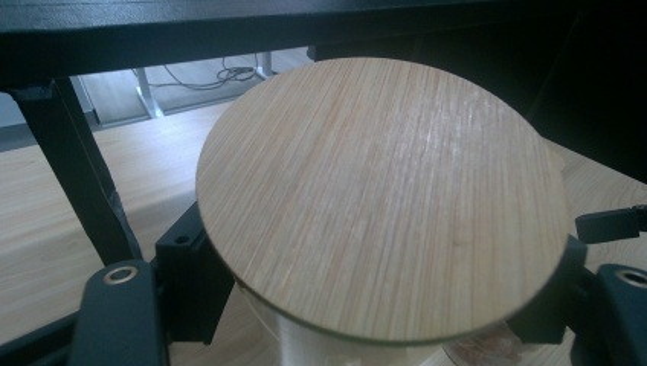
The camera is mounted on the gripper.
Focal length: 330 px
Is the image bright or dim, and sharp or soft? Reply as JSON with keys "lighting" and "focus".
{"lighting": "dim", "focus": "soft"}
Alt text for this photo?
A round wood-grain lid on a clear container sits between the black jaws of a gripper.
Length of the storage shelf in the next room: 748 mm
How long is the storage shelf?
The storage shelf is 748 mm long.
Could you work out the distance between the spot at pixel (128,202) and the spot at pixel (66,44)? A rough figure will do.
23 centimetres
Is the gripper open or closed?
The gripper is open, with its jaws apart on either side of a round-topped container.
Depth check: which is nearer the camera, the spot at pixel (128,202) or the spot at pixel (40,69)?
The spot at pixel (40,69)
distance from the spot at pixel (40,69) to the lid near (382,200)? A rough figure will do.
12 centimetres
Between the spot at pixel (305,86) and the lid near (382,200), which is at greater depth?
The spot at pixel (305,86)
